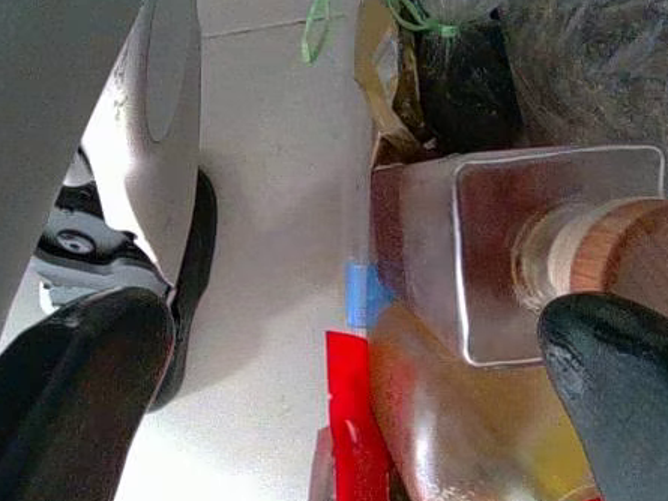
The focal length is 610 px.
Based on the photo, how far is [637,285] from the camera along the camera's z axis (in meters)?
0.105

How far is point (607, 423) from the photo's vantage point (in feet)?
0.279

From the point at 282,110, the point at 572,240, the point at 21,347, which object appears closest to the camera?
the point at 21,347

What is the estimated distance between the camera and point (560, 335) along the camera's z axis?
96 millimetres

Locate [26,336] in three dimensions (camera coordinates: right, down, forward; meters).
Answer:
(-0.039, 0.011, 0.074)

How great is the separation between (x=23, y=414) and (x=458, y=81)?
31.2 cm

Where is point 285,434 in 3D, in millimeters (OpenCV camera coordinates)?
(-46, 176, 570)

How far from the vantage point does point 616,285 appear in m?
0.105

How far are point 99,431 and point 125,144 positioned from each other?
14.3 centimetres

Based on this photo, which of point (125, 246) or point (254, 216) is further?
point (254, 216)

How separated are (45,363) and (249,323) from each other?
0.495 meters

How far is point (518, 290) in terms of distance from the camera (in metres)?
0.139

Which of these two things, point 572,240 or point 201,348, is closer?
point 572,240

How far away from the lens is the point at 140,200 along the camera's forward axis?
0.227 meters

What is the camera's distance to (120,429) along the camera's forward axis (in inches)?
3.24

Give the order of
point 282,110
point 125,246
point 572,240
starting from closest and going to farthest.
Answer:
point 572,240 → point 125,246 → point 282,110

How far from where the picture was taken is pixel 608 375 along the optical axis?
3.28 inches

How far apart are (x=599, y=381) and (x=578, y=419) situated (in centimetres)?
1.0

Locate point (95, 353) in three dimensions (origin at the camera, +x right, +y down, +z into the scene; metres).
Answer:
(-0.030, 0.013, 0.073)

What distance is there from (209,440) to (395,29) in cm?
41.8

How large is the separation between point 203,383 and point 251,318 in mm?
78

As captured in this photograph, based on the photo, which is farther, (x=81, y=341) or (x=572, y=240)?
(x=572, y=240)

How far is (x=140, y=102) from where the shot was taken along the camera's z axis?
0.193 meters
